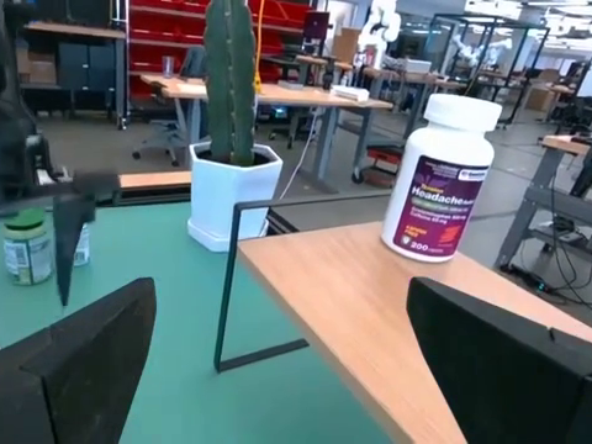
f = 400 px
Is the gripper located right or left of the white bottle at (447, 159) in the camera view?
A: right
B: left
B
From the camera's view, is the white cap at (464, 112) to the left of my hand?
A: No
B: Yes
A
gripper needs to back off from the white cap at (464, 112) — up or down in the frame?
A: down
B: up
A
